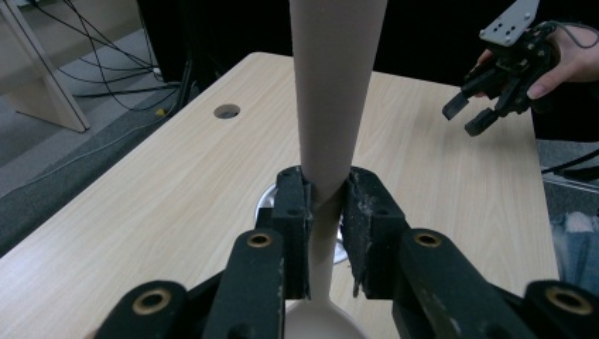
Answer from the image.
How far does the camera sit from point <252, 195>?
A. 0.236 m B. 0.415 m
B
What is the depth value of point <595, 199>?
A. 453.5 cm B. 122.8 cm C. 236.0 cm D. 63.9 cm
B
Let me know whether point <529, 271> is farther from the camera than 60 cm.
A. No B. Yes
A
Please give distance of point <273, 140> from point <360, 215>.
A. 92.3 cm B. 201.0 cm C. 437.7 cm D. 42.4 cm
D
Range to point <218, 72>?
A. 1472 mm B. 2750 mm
A
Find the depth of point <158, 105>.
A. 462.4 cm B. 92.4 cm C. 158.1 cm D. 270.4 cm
C
